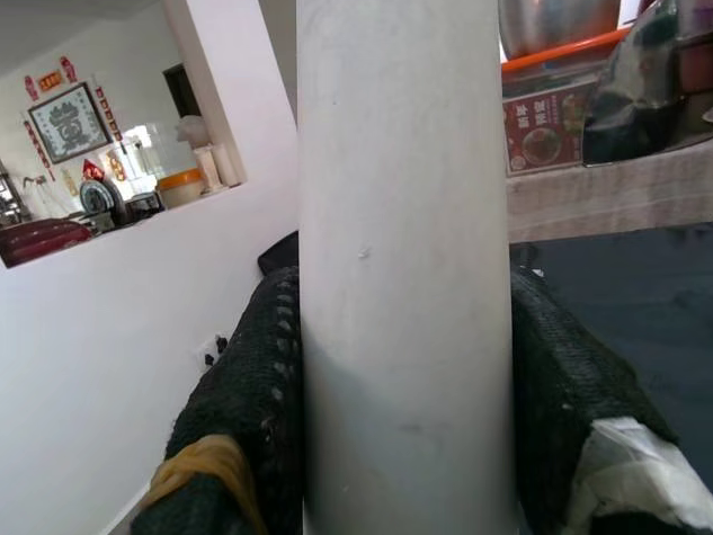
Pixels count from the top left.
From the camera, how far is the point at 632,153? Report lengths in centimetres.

98.0 centimetres

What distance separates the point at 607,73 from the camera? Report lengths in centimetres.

95.7 centimetres

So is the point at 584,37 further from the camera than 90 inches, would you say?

no

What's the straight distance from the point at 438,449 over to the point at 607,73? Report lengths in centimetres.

112.4 centimetres

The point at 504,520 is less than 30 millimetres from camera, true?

no

